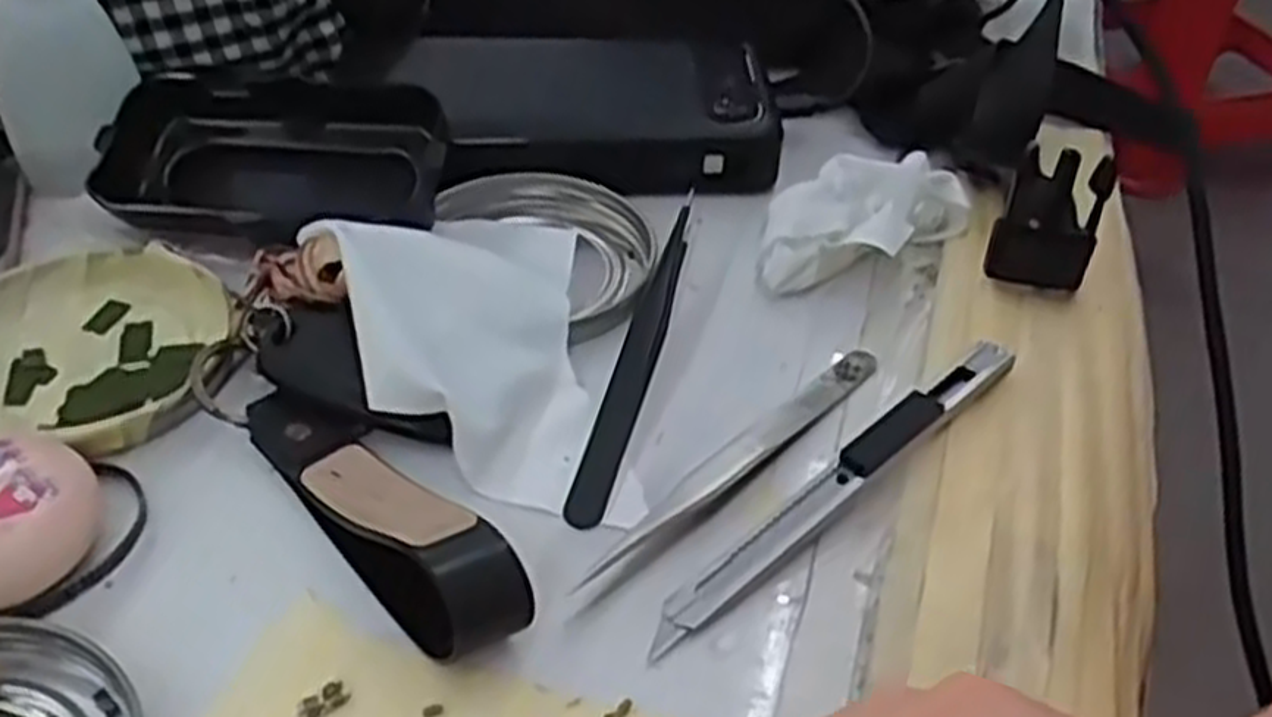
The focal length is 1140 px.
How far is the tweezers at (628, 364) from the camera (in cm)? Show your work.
Edges: (693, 188), (576, 527)
Actual size across the line of sight ≈ 10.4 cm
Size in pixels = √((693 − 576)² + (527 − 188)²) = 359 px
Depth = focal length × actual size ÷ size in pixels = 1140 × 10.4 ÷ 359 = 33.0 cm
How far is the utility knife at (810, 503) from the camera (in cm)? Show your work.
Edges: (652, 644), (1001, 346)
Actual size across the line of sight ≈ 11.7 cm
Size in pixels = √((1001 − 652)² + (644 − 346)²) = 459 px
Depth = focal length × actual size ÷ size in pixels = 1140 × 11.7 ÷ 459 = 29.1 cm
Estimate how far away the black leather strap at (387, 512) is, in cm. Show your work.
Edges: (284, 393), (494, 642)
Actual size across the line of sight ≈ 7.8 cm
Size in pixels = √((494 − 284)² + (642 − 393)²) = 326 px
Depth = focal length × actual size ÷ size in pixels = 1140 × 7.8 ÷ 326 = 27.3 cm
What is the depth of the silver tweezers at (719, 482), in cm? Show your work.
Edges: (567, 596), (870, 353)
Actual size across the line of sight ≈ 10.2 cm
Size in pixels = √((870 − 567)² + (596 − 353)²) = 388 px
Depth = focal length × actual size ÷ size in pixels = 1140 × 10.2 ÷ 388 = 30.0 cm
